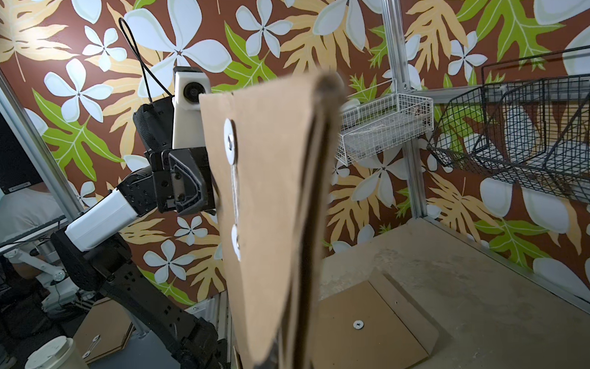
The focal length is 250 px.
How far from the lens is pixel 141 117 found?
0.336 m

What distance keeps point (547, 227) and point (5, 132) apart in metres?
1.372

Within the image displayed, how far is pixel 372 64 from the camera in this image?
78.9cm

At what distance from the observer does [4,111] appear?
0.554 m

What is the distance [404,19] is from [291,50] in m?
0.328

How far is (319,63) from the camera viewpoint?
74.8 cm

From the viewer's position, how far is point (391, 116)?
77.7 centimetres

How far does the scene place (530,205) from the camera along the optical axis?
58.1 centimetres

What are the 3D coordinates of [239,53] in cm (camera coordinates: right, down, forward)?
(-15.5, -33.4, 68.2)

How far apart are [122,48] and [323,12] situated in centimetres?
53.7

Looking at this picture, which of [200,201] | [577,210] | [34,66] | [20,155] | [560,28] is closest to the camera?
[200,201]

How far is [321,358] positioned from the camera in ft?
1.793

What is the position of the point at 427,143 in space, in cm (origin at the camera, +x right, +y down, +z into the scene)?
(41.5, -11.9, 81.9)

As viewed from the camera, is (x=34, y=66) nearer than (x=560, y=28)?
No

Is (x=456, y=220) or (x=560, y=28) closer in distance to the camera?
(x=560, y=28)

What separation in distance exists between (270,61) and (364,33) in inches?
11.51

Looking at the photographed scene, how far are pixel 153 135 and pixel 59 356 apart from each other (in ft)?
1.870

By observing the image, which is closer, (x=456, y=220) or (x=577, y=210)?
(x=577, y=210)

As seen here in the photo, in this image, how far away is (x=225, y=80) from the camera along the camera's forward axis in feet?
2.263

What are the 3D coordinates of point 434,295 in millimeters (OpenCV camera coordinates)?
(332, 248, 614)

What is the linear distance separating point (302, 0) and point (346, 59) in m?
0.192

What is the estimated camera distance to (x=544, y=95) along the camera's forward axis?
45.4 centimetres

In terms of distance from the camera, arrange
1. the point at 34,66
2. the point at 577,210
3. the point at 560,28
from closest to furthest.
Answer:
1. the point at 560,28
2. the point at 577,210
3. the point at 34,66
